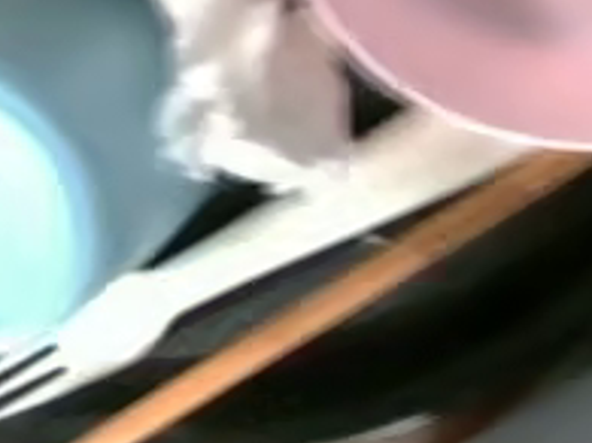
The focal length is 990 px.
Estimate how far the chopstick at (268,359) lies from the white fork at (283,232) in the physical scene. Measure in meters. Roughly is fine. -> ~0.04 meters
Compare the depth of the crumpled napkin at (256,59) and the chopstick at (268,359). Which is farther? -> the chopstick
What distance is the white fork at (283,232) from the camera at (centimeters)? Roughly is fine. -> ~24 centimeters
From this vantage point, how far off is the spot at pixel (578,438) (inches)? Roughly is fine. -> ~9 inches
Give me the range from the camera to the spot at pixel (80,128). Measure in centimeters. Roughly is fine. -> ~16 centimeters
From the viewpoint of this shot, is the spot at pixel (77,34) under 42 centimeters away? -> yep
